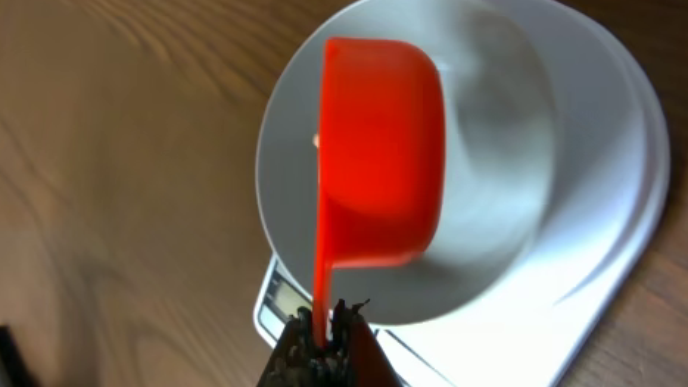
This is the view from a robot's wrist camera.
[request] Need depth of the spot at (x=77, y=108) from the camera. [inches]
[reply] Looks like 19.2 in.
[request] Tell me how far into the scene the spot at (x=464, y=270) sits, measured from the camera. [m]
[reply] 0.186 m from the camera.
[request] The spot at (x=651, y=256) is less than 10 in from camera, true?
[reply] Yes.
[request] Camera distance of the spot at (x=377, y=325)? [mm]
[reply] Around 165 mm.
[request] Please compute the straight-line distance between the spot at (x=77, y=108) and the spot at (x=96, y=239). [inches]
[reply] My estimate is 5.9 in.
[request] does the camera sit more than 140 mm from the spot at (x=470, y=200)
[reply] Yes.
